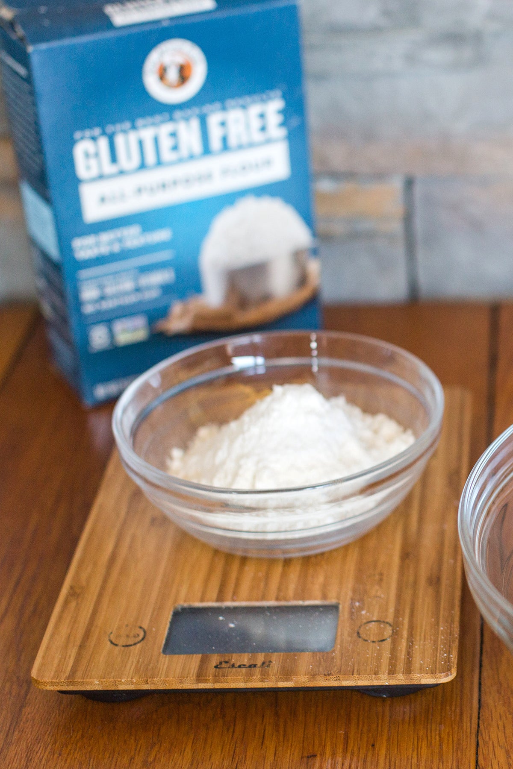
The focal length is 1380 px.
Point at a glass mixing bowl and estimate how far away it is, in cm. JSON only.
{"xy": [249, 381], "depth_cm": 66.9}
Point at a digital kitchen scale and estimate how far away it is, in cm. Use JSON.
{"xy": [263, 603], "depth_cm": 56.4}
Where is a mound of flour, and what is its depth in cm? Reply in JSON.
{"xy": [290, 442], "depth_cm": 58.8}
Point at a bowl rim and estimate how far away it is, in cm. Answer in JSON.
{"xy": [245, 493], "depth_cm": 54.8}
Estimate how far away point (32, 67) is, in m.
0.632
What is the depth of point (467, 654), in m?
0.555
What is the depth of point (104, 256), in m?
0.689
